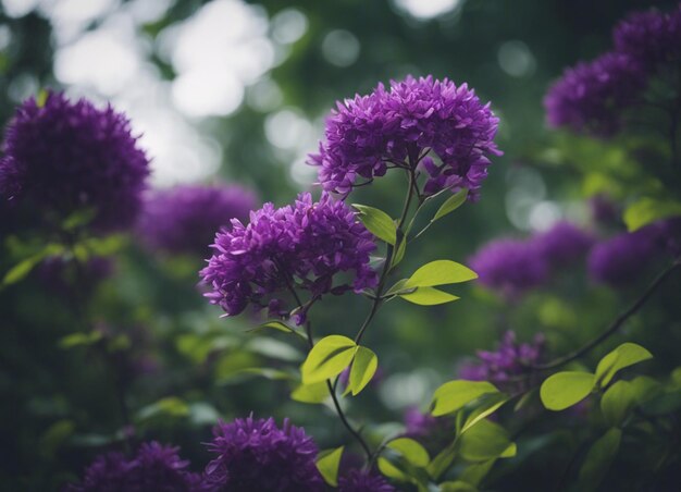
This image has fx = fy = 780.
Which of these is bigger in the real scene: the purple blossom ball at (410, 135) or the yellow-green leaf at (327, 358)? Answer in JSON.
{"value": "purple blossom ball"}

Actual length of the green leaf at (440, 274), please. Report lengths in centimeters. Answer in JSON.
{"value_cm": 3.8}

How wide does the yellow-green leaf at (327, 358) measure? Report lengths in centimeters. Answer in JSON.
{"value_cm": 2.0}

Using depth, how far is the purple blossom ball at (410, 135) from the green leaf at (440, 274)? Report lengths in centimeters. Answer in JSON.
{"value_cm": 7.6}

